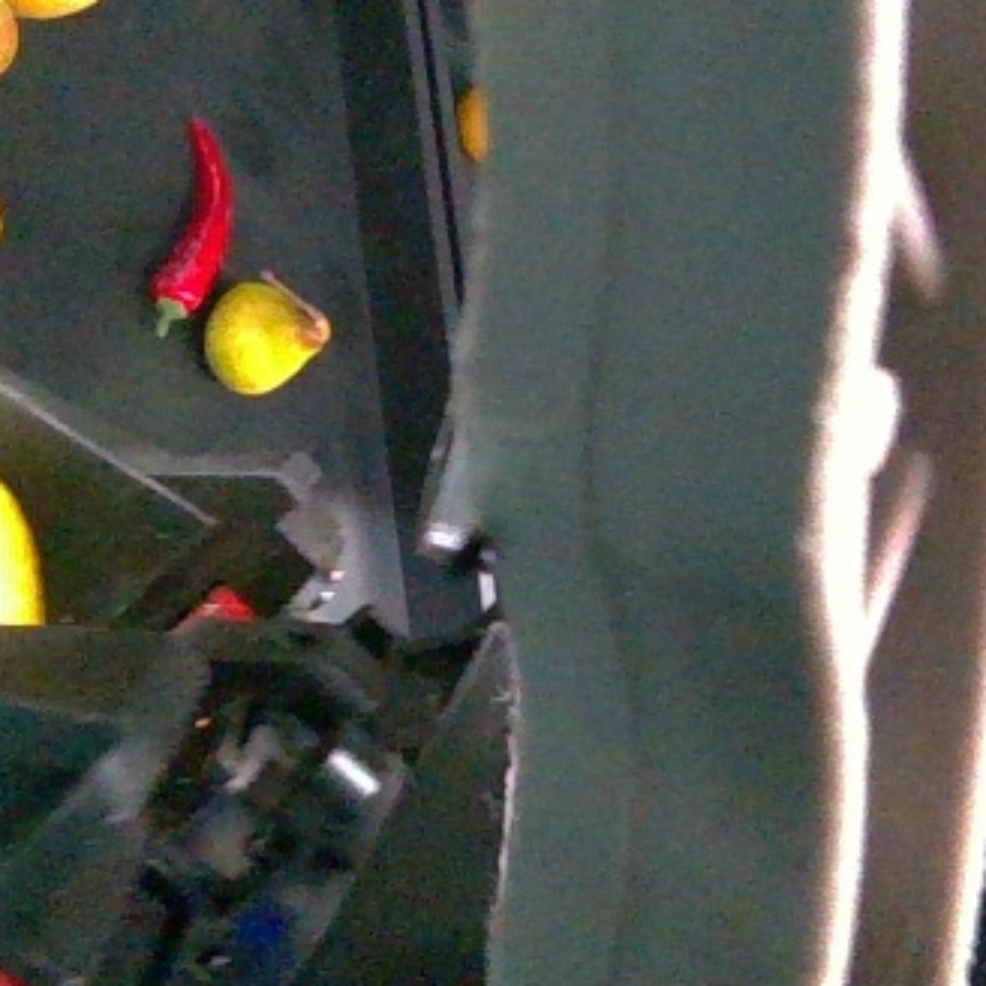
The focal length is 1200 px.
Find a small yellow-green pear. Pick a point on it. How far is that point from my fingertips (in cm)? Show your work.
Where the fingertips would meet: pixel (556, 663), depth ≈ 10.2 cm
Small yellow-green pear: pixel (260, 329), depth ≈ 74.8 cm
Forward = object depth − fingertip depth = 74.8 − 10.2 = 64.6 cm
Right of the fingertips ≈ -12.8 cm
Down from the fingertips ≈ -7.2 cm
Total distance = √(forward² + right² + down²) = √(64.6² + (-12.8)² + (-7.2)²) = 66.2 cm
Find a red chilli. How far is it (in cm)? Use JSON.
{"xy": [202, 232], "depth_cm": 74.5}
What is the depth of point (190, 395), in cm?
74.8
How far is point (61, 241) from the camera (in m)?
0.66
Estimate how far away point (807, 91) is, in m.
0.04
